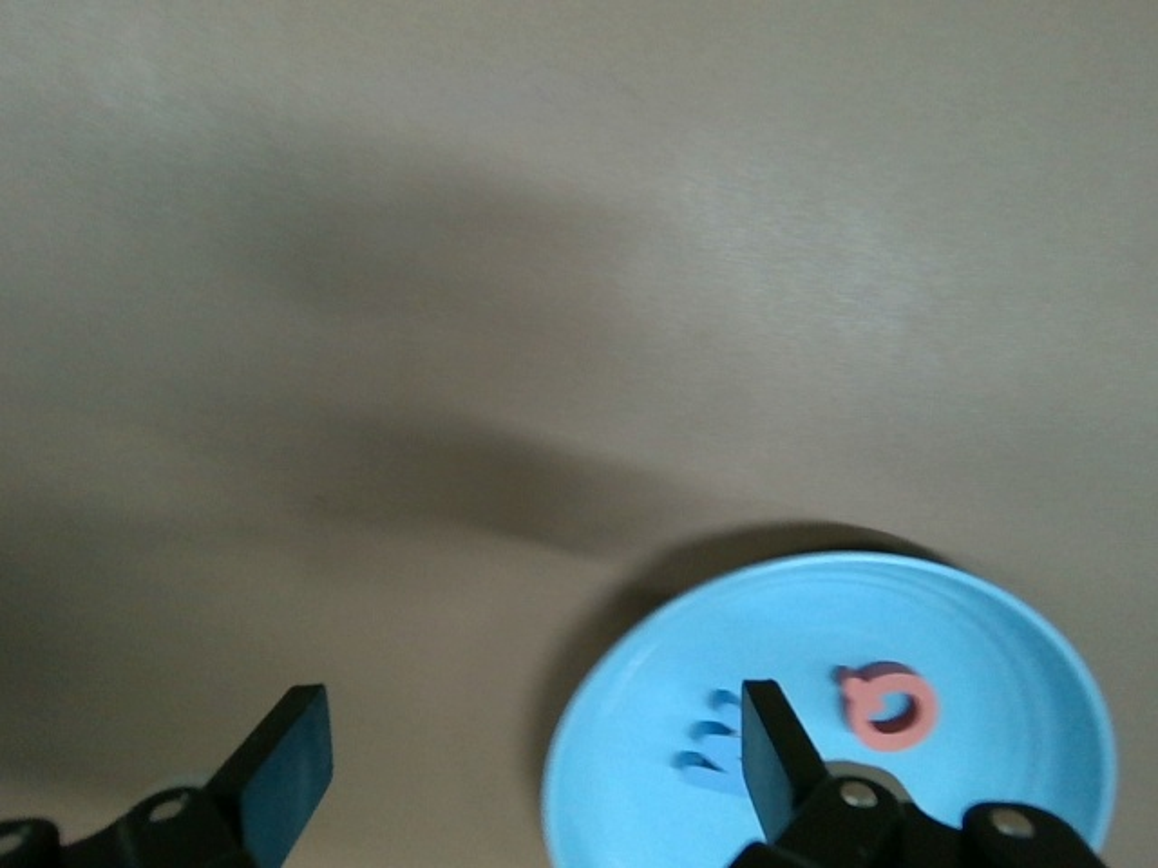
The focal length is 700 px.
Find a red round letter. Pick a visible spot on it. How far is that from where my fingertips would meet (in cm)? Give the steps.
Where the fingertips would meet: at (536, 691), depth ~ 16.4 cm
Red round letter: at (887, 704), depth ~ 25.6 cm
Forward = object depth - fingertip depth = 25.6 - 16.4 = 9.2 cm
Right of the fingertips ~ 12.3 cm
Down from the fingertips ~ 3.9 cm
Total distance = sqrt(forward**2 + right**2 + down**2) = sqrt(9.2**2 + 12.3**2 + 3.9**2) = 15.8 cm
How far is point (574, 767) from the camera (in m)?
0.251
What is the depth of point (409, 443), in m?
0.238
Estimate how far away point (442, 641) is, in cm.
25.7
